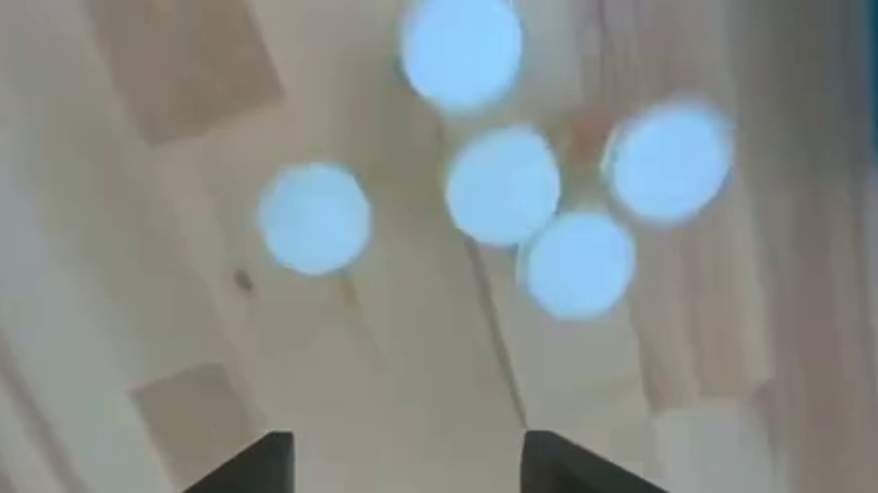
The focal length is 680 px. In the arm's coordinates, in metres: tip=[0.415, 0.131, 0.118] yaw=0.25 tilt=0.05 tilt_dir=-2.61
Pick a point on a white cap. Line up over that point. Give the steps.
White cap: pixel (313, 219)
Going straight down, the gripper lands at: (400, 258)
Offset right in the picture ≈ -0.022 m
Offset up in the picture ≈ 0.025 m
Picture right, in the arm's axes = (cos(yaw), sin(yaw)) = (cos(0.25), sin(0.25)) = (0.969, 0.247)
Picture up, in the arm's axes = (-sin(yaw), cos(yaw)) = (-0.247, 0.969)
Move = offset right * picture right + offset up * picture up = -0.022 * (0.969, 0.247) + 0.025 * (-0.247, 0.969) = (-0.027, 0.019) m
Goal = tip + move = (0.415, 0.131) + (-0.027, 0.019) = (0.388, 0.150) m
Distance to move = sqrt((-0.027)^2 + 0.019^2) = 0.033 m
Lined up to begin with (within 0.02 m)? 0.033 >= 0.02, so no
